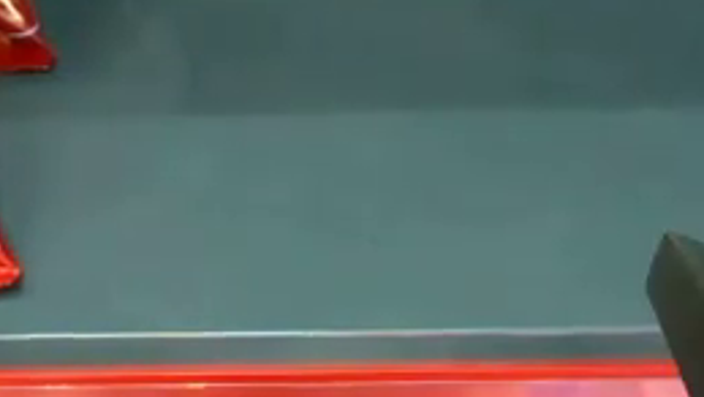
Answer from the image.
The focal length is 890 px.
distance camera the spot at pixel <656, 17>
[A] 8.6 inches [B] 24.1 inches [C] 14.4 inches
[C] 14.4 inches
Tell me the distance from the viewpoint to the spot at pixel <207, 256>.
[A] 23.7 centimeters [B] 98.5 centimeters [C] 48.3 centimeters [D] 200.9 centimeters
[A] 23.7 centimeters
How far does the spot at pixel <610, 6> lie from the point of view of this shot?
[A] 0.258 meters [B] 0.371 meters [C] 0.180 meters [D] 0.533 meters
[B] 0.371 meters
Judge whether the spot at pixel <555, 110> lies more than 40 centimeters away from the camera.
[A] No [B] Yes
[A] No
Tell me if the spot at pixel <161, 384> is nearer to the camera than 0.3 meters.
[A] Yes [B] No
[A] Yes
